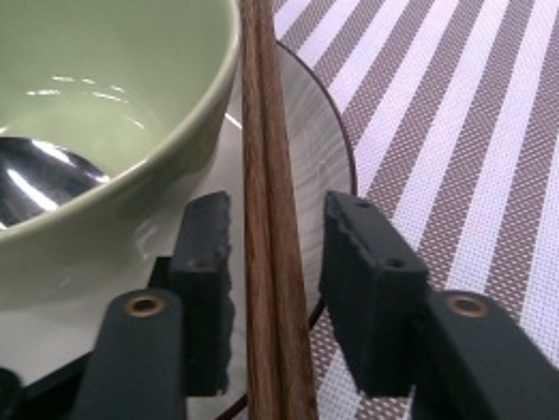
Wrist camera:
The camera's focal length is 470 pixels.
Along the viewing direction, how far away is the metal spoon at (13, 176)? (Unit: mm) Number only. 119
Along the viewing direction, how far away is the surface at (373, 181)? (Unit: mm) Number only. 178
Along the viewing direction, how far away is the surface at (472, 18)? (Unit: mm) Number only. 241
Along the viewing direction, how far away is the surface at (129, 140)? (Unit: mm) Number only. 160
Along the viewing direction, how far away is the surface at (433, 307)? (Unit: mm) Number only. 73
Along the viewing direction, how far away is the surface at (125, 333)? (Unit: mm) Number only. 62
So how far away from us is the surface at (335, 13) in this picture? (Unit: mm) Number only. 239
